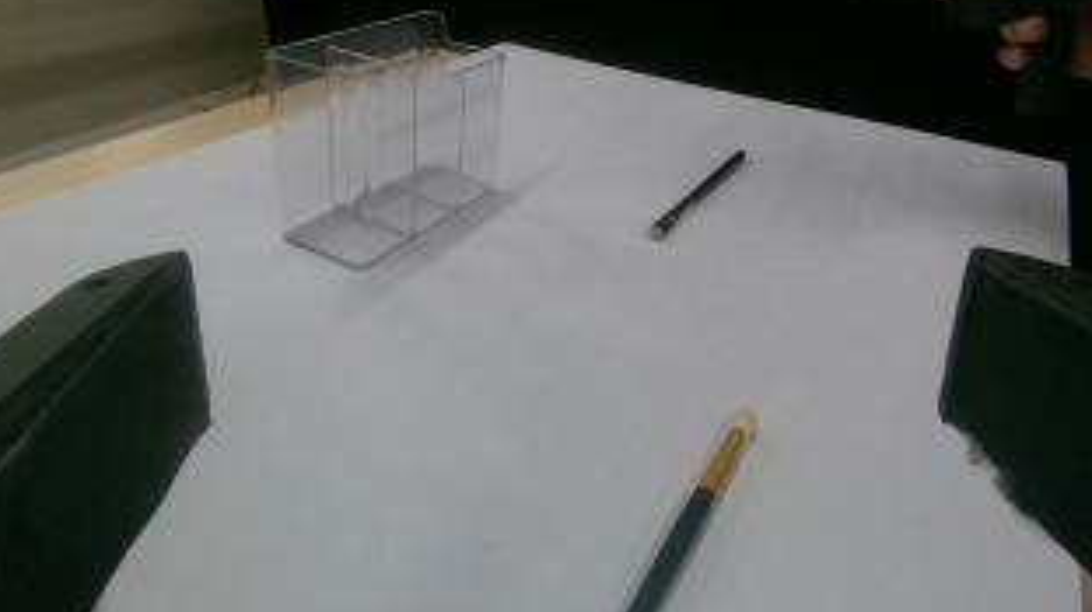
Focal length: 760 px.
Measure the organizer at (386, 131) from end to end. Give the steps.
Physical span ~ 13.1 cm
Endpoints: (381, 21), (397, 251)
Span in pixels = sqrt((397 - 381)**2 + (251 - 21)**2) = 231 px
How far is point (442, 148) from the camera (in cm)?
41.0
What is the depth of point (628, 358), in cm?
33.1
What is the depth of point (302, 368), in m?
0.312
